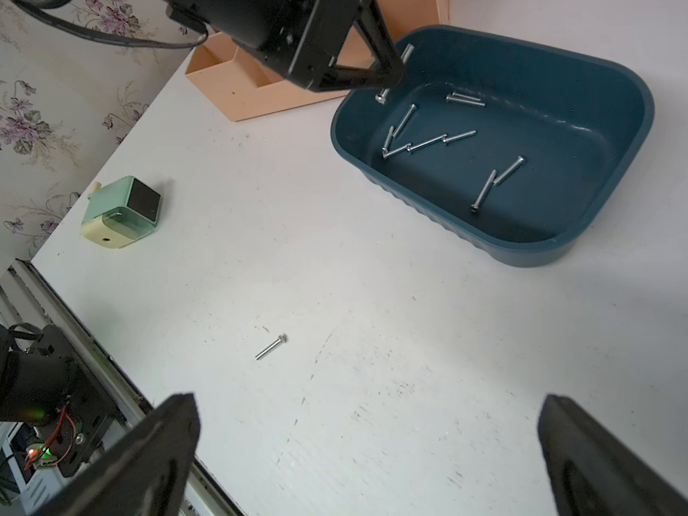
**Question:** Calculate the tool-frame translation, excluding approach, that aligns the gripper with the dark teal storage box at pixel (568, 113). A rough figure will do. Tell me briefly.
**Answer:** Approximately 19 cm right and 1 cm up.

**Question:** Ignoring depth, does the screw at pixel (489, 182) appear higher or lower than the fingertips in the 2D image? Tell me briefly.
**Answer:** In the 2D image, the screw at pixel (489, 182) appears higher than the fingertips.

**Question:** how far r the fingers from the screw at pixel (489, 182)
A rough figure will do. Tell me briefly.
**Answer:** Approximately 28 cm.

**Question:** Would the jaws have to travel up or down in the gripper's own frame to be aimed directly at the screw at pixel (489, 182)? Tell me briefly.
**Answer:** Shift down.

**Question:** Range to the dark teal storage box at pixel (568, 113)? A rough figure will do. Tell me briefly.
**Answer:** Its depth is about 33 cm.

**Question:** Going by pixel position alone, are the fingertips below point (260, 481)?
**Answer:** No.

